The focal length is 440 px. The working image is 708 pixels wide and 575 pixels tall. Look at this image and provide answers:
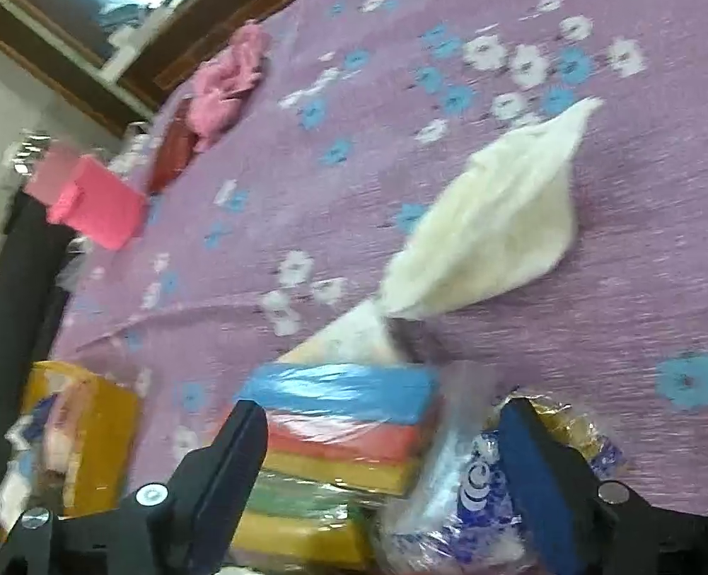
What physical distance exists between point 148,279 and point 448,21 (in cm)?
33.7

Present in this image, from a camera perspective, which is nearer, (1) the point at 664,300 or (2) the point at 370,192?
(1) the point at 664,300

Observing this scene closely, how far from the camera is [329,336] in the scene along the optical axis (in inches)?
7.43

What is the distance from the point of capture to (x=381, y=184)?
236 mm

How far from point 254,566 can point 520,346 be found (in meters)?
0.121

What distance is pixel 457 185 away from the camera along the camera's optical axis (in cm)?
15.7

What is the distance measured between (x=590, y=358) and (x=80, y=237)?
4.189ft

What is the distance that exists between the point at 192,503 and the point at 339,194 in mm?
205

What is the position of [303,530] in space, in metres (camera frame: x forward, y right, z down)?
(0.130, -0.018, 0.081)

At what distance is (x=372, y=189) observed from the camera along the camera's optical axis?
0.239 meters

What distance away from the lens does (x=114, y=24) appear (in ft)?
3.477

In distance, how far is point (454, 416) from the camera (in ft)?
0.419

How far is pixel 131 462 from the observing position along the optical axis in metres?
0.273

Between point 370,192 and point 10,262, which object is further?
point 10,262

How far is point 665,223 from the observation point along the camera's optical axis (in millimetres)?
133

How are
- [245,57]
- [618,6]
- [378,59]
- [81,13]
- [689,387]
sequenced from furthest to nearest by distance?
[81,13] > [245,57] > [378,59] > [618,6] > [689,387]

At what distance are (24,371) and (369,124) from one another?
1.347 m

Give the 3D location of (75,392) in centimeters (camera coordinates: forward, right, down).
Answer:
(31.5, -24.2, 8.9)

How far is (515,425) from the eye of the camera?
9.7 cm

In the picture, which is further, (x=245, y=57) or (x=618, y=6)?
(x=245, y=57)

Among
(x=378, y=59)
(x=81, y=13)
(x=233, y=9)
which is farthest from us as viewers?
(x=81, y=13)

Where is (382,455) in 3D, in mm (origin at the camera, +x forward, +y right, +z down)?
(116, 8, 47)

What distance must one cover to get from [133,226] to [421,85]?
1.188 ft
